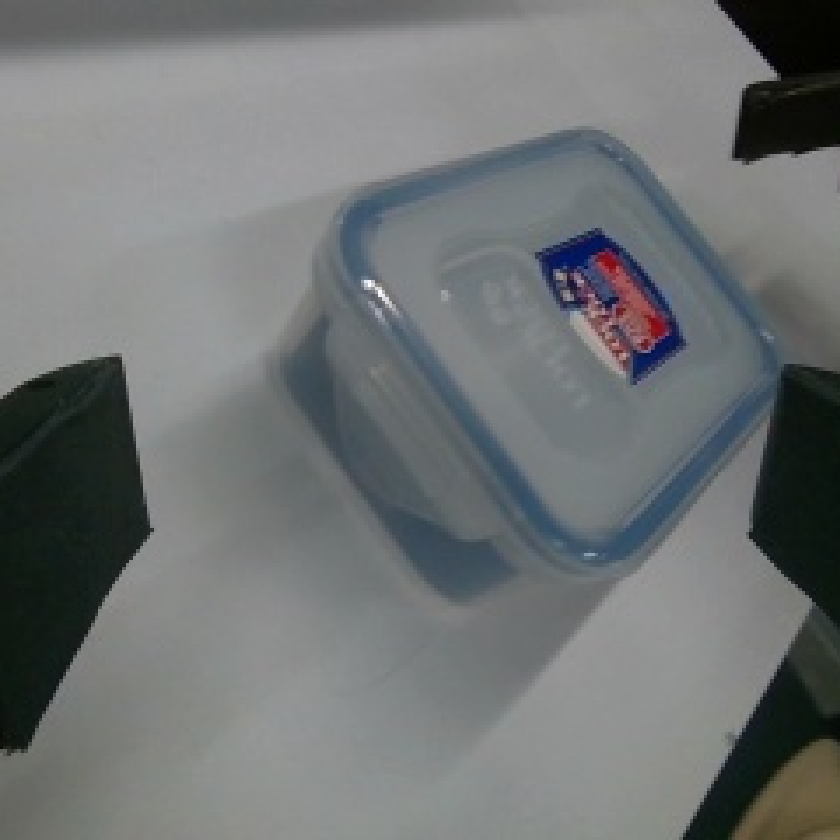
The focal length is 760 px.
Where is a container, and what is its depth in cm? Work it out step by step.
Pixel: (540, 341)
Endpoints: (393, 183), (663, 536)
Apparent size = √((663 − 393)² + (536 − 183)²) = 444 px
Physical size ≈ 9.1 cm
Depth = focal length × physical size ÷ apparent size = 760 × 9.1 ÷ 444 = 15.6 cm
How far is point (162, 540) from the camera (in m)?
0.154
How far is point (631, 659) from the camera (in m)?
0.204
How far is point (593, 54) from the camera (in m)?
0.364
